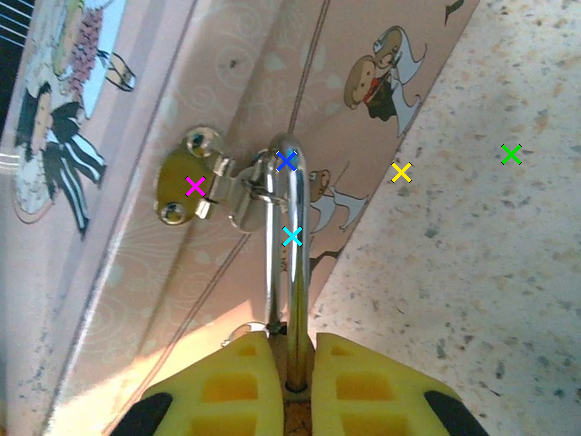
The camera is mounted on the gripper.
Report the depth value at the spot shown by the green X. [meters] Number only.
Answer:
0.102
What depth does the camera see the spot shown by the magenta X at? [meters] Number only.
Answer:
0.072
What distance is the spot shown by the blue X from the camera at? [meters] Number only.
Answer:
0.068
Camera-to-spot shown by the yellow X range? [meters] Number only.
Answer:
0.125
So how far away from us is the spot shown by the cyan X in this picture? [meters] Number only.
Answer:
0.068
